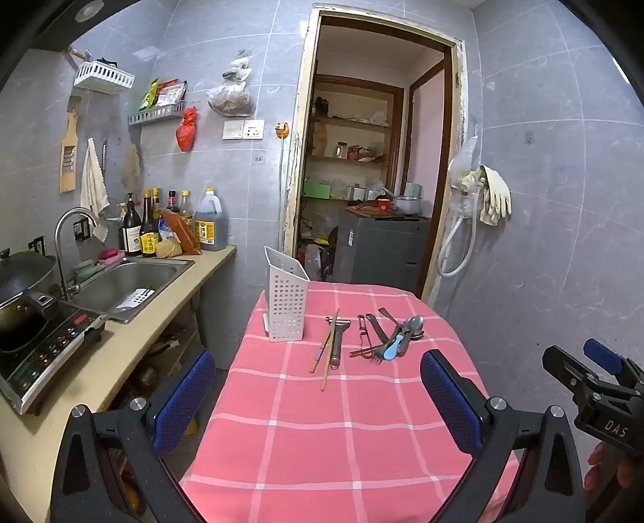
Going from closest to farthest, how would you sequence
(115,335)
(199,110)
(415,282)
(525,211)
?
(115,335) → (525,211) → (199,110) → (415,282)

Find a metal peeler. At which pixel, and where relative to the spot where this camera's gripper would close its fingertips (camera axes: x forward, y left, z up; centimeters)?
(336, 342), offset (36.4, -3.8, -9.3)

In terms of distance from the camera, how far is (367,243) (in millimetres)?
1416

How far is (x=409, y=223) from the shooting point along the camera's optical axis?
140.6 cm

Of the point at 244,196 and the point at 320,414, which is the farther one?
the point at 244,196

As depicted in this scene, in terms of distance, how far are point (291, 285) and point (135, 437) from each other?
40.1 cm

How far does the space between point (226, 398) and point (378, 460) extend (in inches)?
9.27

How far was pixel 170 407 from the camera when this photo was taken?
0.06 m

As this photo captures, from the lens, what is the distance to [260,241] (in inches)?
40.86

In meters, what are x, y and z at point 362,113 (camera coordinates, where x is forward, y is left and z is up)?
(1.946, -0.419, 1.582)

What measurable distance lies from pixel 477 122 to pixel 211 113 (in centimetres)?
119.1

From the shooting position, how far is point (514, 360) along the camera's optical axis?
64.0cm

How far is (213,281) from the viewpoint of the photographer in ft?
3.60

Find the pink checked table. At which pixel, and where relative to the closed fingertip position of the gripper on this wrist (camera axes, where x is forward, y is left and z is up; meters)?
(330, 427), offset (0.165, -0.017, -0.165)

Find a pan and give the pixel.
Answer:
[16, 318]

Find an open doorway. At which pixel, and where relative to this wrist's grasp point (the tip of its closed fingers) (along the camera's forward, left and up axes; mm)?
(374, 182), offset (2091, -542, 980)

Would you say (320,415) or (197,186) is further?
(197,186)

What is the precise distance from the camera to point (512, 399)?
0.60 metres

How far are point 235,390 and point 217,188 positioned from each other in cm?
86.6

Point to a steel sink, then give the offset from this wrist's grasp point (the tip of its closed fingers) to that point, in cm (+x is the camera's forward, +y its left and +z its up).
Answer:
[129,286], offset (63.1, 73.8, 0.9)

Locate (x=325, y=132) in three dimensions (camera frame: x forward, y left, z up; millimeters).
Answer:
(2032, -70, 1378)

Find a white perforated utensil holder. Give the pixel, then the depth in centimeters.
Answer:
[285,305], 46.0 centimeters

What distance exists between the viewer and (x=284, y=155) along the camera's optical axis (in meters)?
0.90
